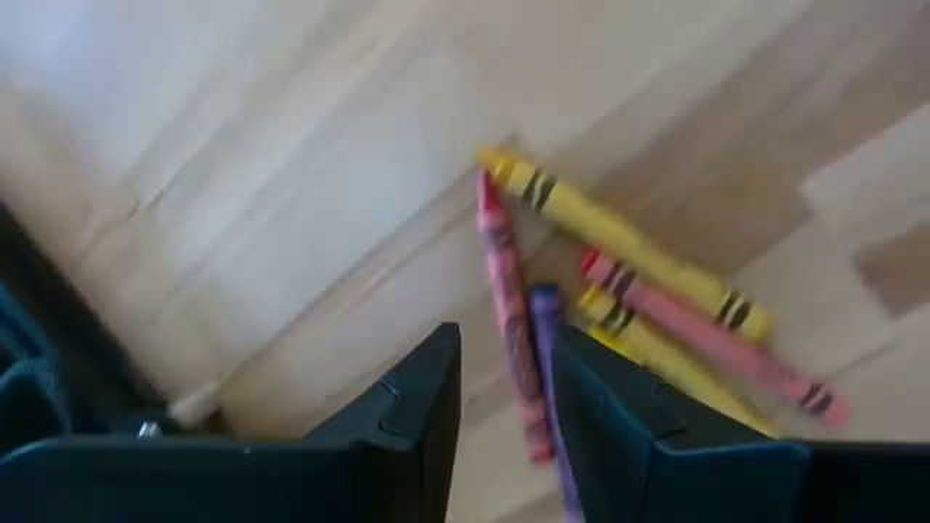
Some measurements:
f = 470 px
Along the direction of approach, how far does the red crayon seen at (502, 256) lie ahead of the tips (centimeters)? Return JSON. Answer: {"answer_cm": 3.2}
is the yellow crayon seen at (554, 198) on the gripper's right side
Return JSON. Answer: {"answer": true}
Tell me the horizontal and vertical moves to align the end effector with the purple paper-wrapped crayon seen at (544, 292). I need it in centimeters. Return JSON. Count right and up as positive. Answer: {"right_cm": 1.2, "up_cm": 0.1}
Forward gap along the tool axis between gripper tips and the purple paper-wrapped crayon seen at (544, 292) (centimeters)? Return JSON. Answer: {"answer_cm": 3.0}
fingertips to the yellow crayon seen at (554, 198), forward component along the gripper's pointing direction only (centimeters)? Return JSON. Answer: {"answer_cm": 3.1}
Could you tell me the side and height adjustment to line the gripper up with the red crayon seen at (502, 256) (centimeters)? Return JSON. Count right and up as positive. Answer: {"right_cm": 0.0, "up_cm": 1.2}
